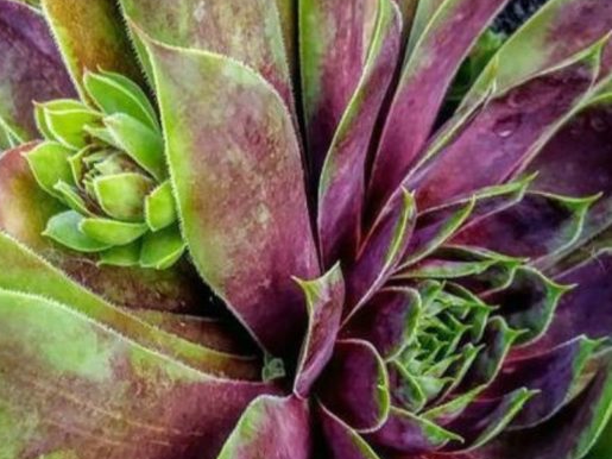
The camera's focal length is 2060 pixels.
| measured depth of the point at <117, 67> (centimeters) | 28.9 |
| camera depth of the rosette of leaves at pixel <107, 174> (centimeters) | 27.5 |
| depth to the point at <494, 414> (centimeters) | 29.2 |
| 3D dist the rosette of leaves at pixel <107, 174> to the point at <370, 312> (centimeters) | 4.4 |
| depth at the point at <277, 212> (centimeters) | 27.5 |
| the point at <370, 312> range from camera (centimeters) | 29.2 |
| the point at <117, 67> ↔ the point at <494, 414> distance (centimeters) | 7.2 |
